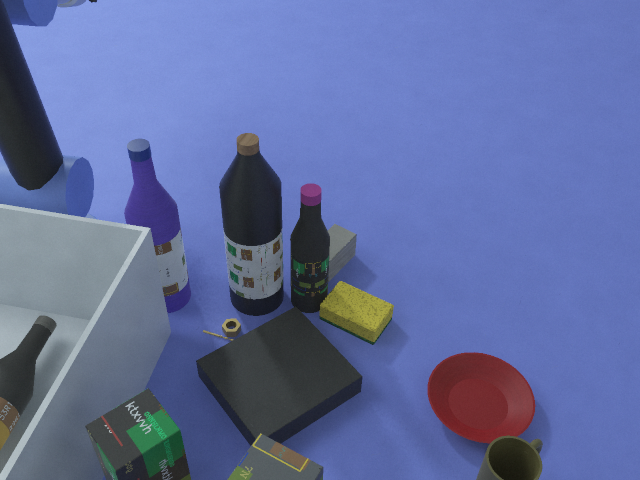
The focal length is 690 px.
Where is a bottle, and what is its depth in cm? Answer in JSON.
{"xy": [309, 253], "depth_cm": 101.5}
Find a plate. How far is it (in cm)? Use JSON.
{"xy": [480, 397], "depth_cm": 99.4}
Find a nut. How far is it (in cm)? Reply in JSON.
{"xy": [231, 324], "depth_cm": 108.1}
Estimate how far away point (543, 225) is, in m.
1.275
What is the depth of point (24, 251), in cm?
100.0
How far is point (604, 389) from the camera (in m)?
1.014
